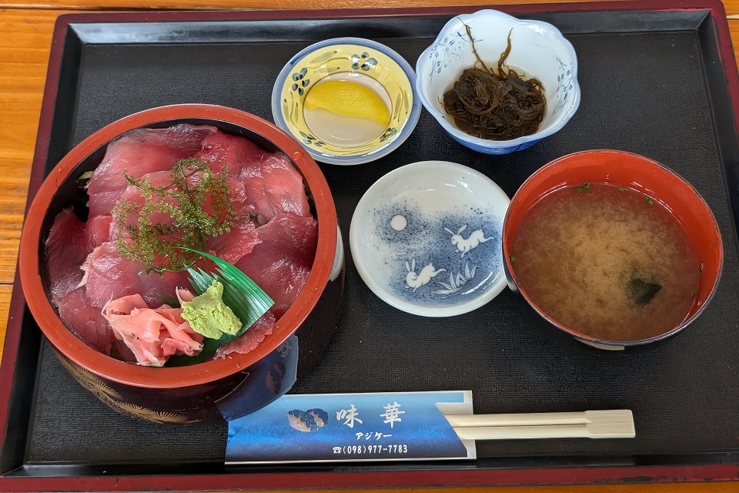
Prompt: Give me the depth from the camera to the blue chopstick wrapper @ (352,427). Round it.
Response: 35 centimetres

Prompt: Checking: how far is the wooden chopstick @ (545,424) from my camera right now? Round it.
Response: 35 centimetres

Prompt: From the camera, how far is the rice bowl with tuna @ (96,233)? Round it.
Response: 32 centimetres

